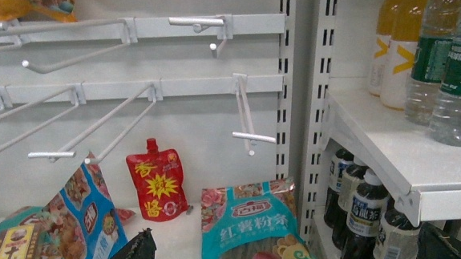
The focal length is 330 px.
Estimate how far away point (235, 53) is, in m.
0.57
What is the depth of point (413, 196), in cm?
31.9
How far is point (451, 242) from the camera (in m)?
0.09
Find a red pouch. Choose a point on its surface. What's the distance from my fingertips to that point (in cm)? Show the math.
Where the fingertips would meet: at (282, 246), depth ~ 10.0 cm
Red pouch: at (155, 170), depth ~ 61.8 cm
Forward = object depth - fingertip depth = 61.8 - 10.0 = 51.8 cm
Right of the fingertips ~ -19.6 cm
Down from the fingertips ~ -2.9 cm
Total distance = sqrt(forward**2 + right**2 + down**2) = sqrt(51.8**2 + (-19.6)**2 + (-2.9)**2) = 55.5 cm
